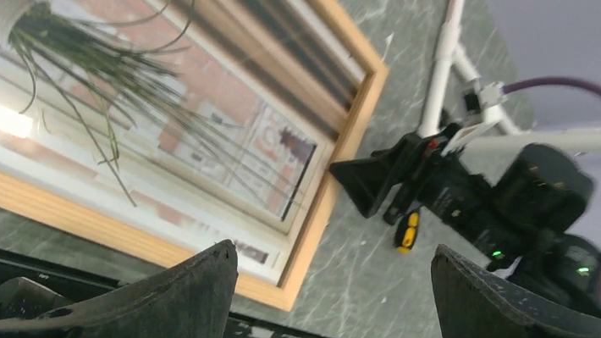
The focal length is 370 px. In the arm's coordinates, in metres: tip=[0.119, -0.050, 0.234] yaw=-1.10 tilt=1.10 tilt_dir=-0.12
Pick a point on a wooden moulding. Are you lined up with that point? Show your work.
Wooden moulding: pixel (22, 198)
Where the gripper would land if it went straight down: (140, 213)
Error right in the picture ≈ -0.075 m
Error up in the picture ≈ 0.014 m
Picture right, in the arm's axes = (cos(yaw), sin(yaw)) = (cos(-1.10), sin(-1.10)) = (0.454, -0.891)
Picture up, in the arm's axes = (-sin(yaw), cos(yaw)) = (0.891, 0.454)
Move = error right * picture right + error up * picture up = -0.075 * (0.454, -0.891) + 0.014 * (0.891, 0.454) = (-0.022, 0.073) m
New position = tip + move = (0.119, -0.050) + (-0.022, 0.073) = (0.097, 0.023) m
Distance to move = sqrt((-0.022)^2 + 0.073^2) = 0.076 m
Lined up (within 0.02 m)? 0.076 >= 0.02, so no
